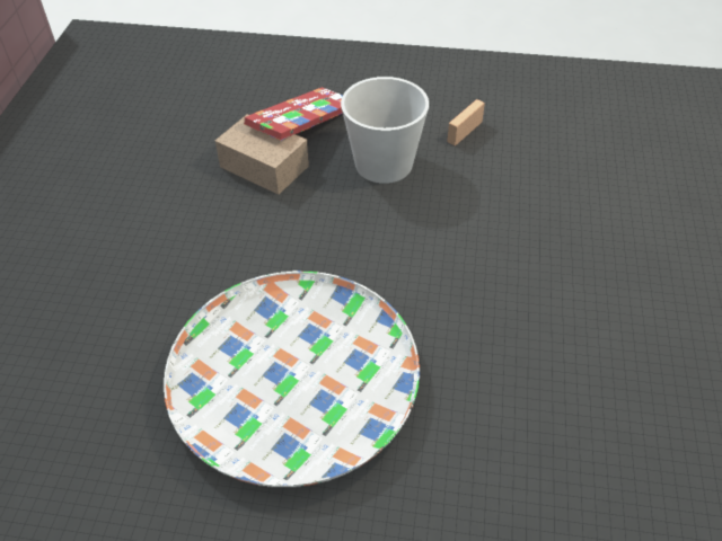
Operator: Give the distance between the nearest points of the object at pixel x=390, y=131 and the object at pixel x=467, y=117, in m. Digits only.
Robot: 0.045
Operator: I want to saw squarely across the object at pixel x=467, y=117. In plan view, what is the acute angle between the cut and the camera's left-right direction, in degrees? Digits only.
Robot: 40
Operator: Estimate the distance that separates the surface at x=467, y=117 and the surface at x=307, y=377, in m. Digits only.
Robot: 0.368
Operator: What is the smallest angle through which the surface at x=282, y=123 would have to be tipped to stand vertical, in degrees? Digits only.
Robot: 72
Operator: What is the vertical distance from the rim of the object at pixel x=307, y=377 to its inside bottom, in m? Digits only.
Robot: 0.018
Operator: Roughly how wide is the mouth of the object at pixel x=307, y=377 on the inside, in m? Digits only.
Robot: 0.212
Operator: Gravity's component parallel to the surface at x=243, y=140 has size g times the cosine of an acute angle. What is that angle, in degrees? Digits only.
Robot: 90
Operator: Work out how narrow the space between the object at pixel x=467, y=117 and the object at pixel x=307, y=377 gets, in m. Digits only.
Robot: 0.245
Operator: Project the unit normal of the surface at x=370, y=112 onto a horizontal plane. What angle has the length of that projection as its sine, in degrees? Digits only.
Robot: 80
